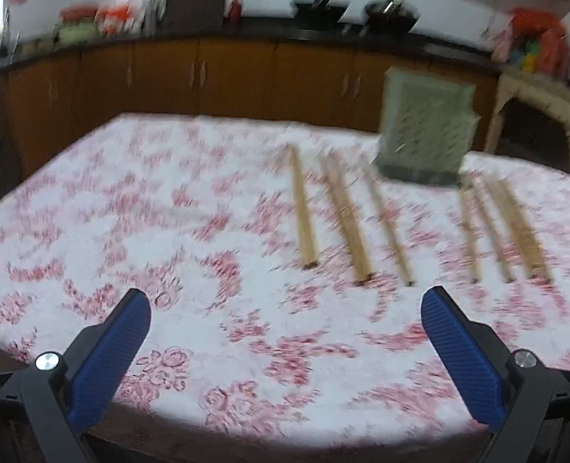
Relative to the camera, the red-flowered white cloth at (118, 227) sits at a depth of 0.306 m.
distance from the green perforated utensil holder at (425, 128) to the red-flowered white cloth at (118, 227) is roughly 0.385 m
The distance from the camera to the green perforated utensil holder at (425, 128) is 0.384 m.
